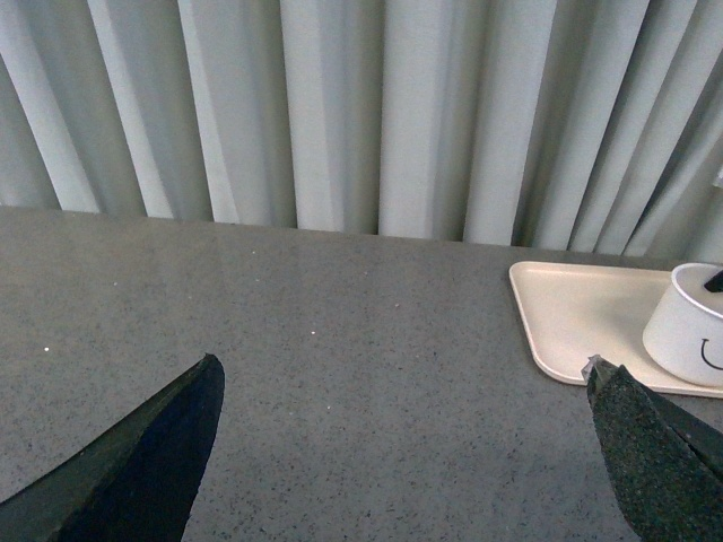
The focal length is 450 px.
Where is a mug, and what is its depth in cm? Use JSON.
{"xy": [690, 328], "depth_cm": 40.4}
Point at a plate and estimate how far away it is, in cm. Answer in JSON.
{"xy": [576, 311], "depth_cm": 53.3}
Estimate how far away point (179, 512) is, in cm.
8.2
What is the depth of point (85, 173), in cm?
71.1
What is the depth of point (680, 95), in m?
0.522
